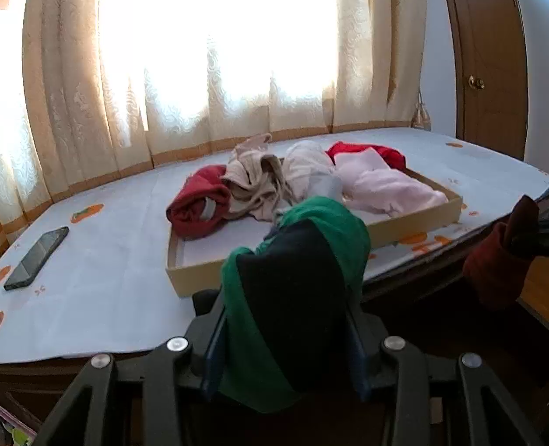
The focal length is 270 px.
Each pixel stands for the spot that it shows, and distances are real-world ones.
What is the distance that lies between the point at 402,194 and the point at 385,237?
0.053m

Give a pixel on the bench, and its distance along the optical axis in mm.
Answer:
(110, 276), 220 mm

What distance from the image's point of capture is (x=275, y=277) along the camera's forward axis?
0.088 meters

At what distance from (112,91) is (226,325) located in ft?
1.939

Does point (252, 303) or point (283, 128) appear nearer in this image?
point (252, 303)

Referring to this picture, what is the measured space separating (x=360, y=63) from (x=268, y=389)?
0.715m

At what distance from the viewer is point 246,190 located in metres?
0.269

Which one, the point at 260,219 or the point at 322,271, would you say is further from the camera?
the point at 260,219

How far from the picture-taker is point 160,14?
0.384 meters

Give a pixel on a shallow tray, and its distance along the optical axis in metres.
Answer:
(420,224), 0.213 metres

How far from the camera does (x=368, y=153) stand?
0.905 feet

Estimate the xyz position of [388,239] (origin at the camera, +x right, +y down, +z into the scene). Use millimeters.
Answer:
(96, 14, 210)

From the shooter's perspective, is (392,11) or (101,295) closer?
(101,295)

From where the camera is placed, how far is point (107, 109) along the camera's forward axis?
46.9 cm

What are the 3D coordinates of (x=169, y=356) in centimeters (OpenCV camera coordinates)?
(-3.1, 3.9, 6.7)

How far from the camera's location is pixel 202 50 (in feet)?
1.548

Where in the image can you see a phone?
(35, 258)

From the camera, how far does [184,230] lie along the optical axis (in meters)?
0.241

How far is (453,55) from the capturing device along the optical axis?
2.224ft

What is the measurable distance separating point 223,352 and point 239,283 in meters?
0.025
